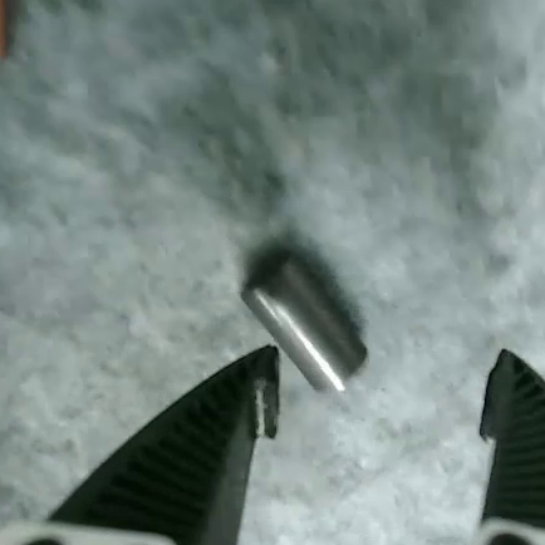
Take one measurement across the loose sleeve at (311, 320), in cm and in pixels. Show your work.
Real size ≈ 3.9 cm
Endpoints: (259, 255), (354, 374)
Size in pixels = sqrt((354 - 259)^2 + (374 - 255)^2) = 152 px
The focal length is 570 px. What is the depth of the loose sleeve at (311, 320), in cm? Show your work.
Distance from the camera = focal length * real size / size in pixels = 570 * 3.9 / 152 = 14.6 cm
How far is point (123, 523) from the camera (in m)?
0.077
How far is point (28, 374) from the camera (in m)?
0.148
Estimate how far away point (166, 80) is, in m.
0.132
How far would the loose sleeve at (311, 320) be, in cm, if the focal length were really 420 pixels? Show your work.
Distance from the camera = focal length * real size / size in pixels = 420 * 3.9 / 152 = 10.8 cm
